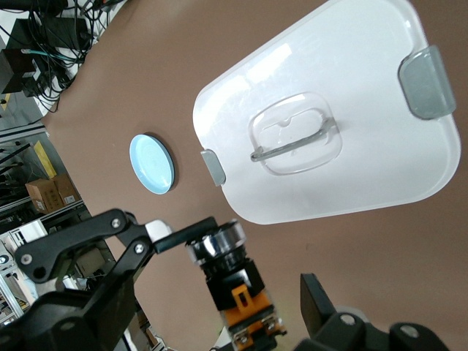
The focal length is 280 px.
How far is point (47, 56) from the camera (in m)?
0.920
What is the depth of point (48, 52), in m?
0.903
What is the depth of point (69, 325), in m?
0.103
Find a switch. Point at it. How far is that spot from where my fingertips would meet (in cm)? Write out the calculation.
Where the fingertips would meet: pixel (217, 279), depth ≈ 16.4 cm
Switch: pixel (234, 281), depth ≈ 16.5 cm
Ahead = object depth - fingertip depth = 16.5 - 16.4 = 0.1 cm
Right of the fingertips ≈ 1.0 cm
Down from the fingertips ≈ 0.2 cm
Distance = sqrt(ahead^2 + right^2 + down^2) = sqrt(0.1^2 + 1.0^2 + 0.2^2) = 1.0 cm
